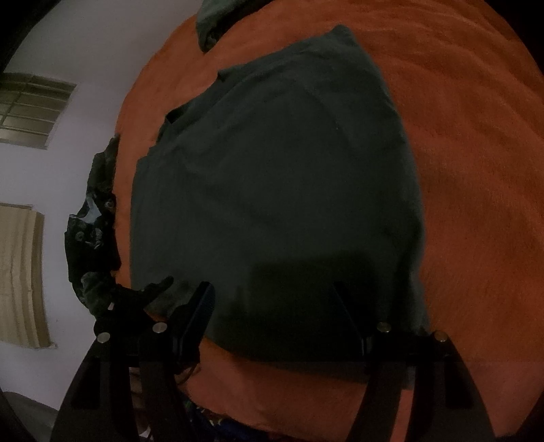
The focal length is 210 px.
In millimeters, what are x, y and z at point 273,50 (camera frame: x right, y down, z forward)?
(3, -221, 189)

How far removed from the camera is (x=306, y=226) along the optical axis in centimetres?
15.0

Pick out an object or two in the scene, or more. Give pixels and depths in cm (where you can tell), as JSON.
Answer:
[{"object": "dark green garment", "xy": [279, 190], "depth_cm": 16.5}, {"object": "beige curtain", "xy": [20, 275]}, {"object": "plain pale wall", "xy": [85, 51]}, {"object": "barred window", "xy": [30, 112]}, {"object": "orange fleece blanket", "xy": [476, 169]}]

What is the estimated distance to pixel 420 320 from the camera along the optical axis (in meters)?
0.096

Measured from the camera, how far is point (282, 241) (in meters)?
0.161

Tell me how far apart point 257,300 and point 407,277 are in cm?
11.6

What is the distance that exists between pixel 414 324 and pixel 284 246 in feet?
0.361

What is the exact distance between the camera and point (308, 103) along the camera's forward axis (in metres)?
0.153

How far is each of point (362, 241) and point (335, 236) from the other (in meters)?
0.019

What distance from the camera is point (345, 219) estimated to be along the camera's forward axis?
0.134 metres

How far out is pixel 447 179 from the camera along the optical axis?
98 millimetres

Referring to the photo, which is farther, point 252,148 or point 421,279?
point 252,148

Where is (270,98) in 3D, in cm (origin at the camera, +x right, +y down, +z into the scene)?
(0.0, -12.7, 17.5)

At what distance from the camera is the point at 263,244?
170mm

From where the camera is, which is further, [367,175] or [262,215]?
[262,215]

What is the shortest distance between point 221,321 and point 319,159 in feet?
0.557

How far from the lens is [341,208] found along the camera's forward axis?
0.136 metres
